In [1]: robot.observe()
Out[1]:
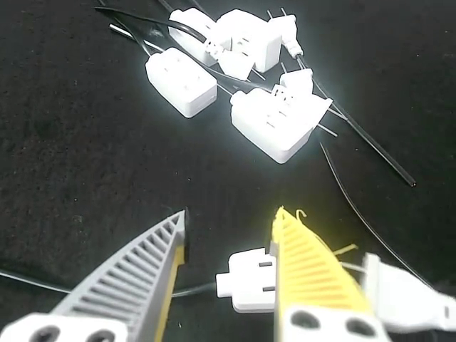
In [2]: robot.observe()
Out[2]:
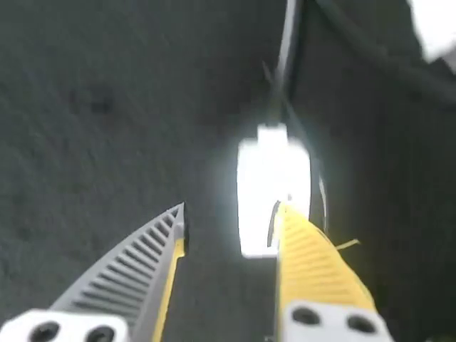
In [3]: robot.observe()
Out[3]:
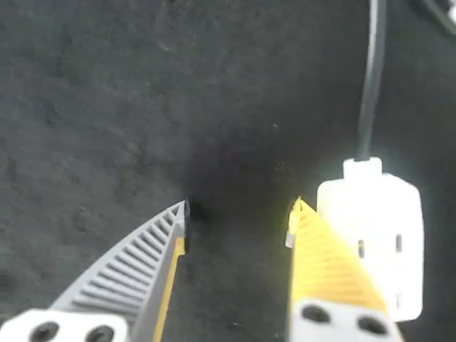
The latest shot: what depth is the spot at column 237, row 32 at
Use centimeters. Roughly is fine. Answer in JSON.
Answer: {"value_cm": 10}
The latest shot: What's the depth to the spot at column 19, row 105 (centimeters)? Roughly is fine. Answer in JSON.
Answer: {"value_cm": 11}
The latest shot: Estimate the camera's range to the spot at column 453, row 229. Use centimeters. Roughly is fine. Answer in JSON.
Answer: {"value_cm": 11}
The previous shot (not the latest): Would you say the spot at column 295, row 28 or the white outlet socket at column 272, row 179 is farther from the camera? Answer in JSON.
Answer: {"value": "white outlet socket at column 272, row 179"}
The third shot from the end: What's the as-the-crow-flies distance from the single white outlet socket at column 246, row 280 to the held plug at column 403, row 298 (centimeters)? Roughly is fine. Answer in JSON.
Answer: {"value_cm": 7}
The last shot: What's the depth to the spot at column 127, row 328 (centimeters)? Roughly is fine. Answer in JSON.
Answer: {"value_cm": 7}
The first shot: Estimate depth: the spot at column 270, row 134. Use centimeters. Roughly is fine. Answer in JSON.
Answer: {"value_cm": 20}
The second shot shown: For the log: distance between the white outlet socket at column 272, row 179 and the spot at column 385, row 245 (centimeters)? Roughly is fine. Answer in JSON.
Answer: {"value_cm": 7}
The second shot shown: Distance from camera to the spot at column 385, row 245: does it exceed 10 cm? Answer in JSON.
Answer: {"value": true}
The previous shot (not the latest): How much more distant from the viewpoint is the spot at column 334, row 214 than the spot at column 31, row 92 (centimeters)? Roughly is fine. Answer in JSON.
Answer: {"value_cm": 3}
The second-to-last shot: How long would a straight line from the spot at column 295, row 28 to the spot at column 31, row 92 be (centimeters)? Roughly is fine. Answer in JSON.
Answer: {"value_cm": 10}
